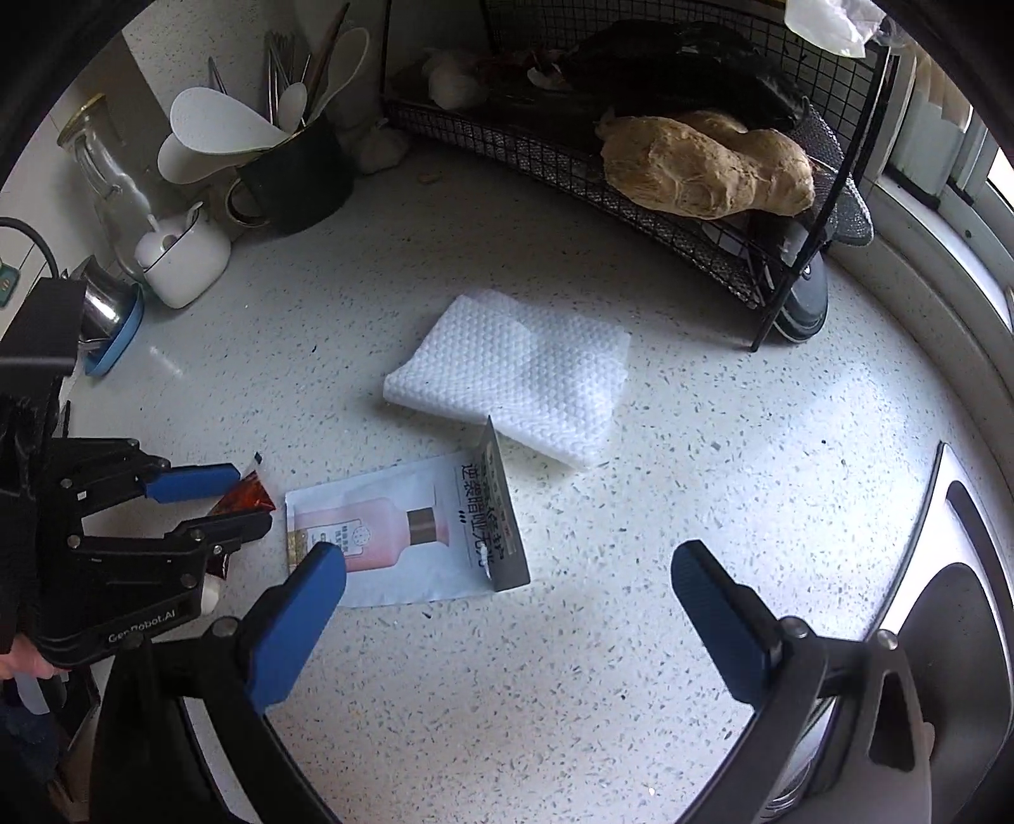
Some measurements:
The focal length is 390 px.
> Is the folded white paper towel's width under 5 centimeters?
No
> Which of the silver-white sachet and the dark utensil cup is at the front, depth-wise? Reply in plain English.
Between the silver-white sachet and the dark utensil cup, the lens is nearest to the silver-white sachet.
